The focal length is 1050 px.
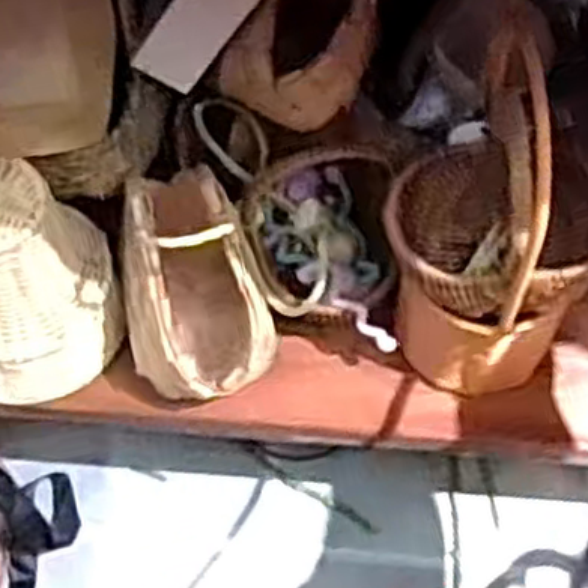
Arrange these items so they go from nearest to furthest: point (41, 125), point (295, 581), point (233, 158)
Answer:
point (41, 125) → point (233, 158) → point (295, 581)

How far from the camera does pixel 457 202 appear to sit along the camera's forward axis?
2.439 ft

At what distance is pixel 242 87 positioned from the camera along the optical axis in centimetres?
69.7

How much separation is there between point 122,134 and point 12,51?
0.334 feet

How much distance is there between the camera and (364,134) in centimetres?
79.4

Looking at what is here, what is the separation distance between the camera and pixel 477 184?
73.2 centimetres

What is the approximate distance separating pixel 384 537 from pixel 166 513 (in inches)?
7.90

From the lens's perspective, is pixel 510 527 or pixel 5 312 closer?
pixel 5 312

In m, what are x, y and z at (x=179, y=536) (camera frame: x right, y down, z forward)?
(-0.104, 0.219, 0.972)

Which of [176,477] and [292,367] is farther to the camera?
[176,477]

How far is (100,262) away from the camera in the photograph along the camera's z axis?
0.79 metres

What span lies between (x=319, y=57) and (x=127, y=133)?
0.18 m

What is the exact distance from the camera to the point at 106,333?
31.32 inches

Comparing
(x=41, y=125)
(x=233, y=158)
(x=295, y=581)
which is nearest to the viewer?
(x=41, y=125)

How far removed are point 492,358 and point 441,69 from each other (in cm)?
21.8

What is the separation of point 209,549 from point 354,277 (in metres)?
0.32

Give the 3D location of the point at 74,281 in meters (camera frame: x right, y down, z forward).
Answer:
(-0.157, -0.009, 0.757)

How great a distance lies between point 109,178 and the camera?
79.0 centimetres

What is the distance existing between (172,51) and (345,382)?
0.29m

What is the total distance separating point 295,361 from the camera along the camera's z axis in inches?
32.49

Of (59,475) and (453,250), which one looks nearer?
(453,250)

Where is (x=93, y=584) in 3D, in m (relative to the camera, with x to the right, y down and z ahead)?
(-0.175, 0.253, 0.941)

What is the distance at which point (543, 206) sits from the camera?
0.58 m
